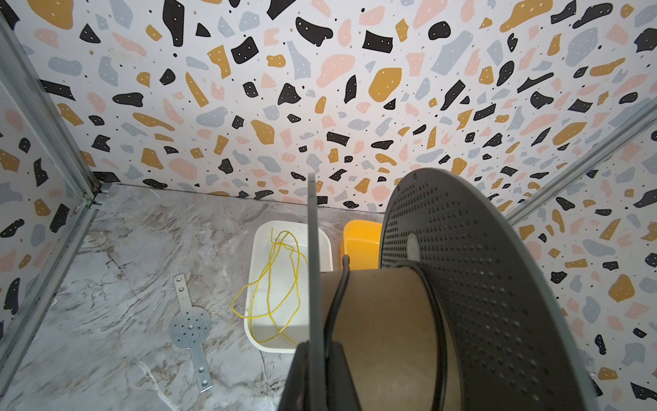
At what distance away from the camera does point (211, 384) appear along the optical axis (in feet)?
1.293

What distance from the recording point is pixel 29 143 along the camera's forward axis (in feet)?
1.373

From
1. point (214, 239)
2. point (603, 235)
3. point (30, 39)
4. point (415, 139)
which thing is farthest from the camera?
point (603, 235)

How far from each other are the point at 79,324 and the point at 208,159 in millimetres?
348

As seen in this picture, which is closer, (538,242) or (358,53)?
(358,53)

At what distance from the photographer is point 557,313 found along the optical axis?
65mm

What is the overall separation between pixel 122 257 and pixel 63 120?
252 mm

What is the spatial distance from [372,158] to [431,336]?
532 millimetres

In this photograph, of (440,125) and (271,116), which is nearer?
(271,116)

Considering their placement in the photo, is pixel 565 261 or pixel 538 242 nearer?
pixel 565 261

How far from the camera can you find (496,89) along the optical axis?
522 mm

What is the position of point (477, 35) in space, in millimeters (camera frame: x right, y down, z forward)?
(252, -268, 444)

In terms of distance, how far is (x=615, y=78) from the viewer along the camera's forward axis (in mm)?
535

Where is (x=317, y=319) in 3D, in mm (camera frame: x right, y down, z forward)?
(-4, 32, 74)

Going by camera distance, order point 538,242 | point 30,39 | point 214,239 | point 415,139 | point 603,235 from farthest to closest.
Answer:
1. point 538,242
2. point 603,235
3. point 415,139
4. point 214,239
5. point 30,39

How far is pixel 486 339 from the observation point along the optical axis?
0.091 metres

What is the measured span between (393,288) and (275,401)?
1.325ft

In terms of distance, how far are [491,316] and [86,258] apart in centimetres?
62.2

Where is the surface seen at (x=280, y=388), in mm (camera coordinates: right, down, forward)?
(-83, 296, 419)

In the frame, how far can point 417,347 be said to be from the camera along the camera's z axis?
11.0cm

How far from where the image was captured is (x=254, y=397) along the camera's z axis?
40.2 cm

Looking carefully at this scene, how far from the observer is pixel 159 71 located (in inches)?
16.27

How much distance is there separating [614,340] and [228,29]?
1040 mm
